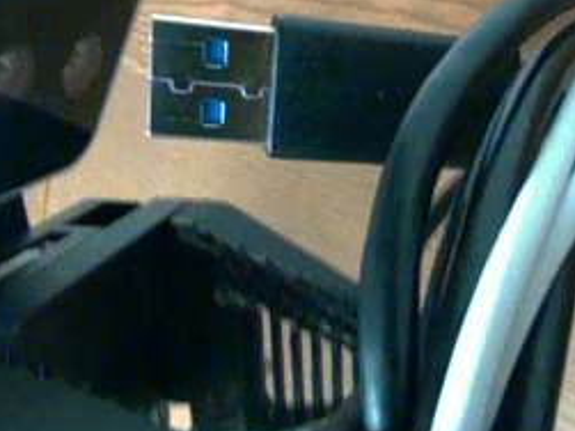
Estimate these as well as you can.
**Report the depth value at the surface at (276, 319). Roughly is fine.**
161 millimeters

**nearer the camera? the surface at (525, 340) or the surface at (276, 317)**
The surface at (525, 340)

**what depth is the surface at (544, 131) at
Roughly is fine.**
88 millimeters

**Estimate the distance between the camera and the surface at (505, 42). Roughly is fine.**
92 millimeters

**From where the camera stands, is the surface at (184, 299) or the surface at (404, 381) closer?**
The surface at (404, 381)

**Measure how far the surface at (276, 317) and the surface at (544, 131) are from each other. Roughly is fine.**
86 millimeters

**The surface at (525, 340) to the surface at (404, 381), how far? Roughly is fine.**
14 millimeters

**Say how far the surface at (505, 42) is from the surface at (184, 299). Roughly is fine.**
97 millimeters

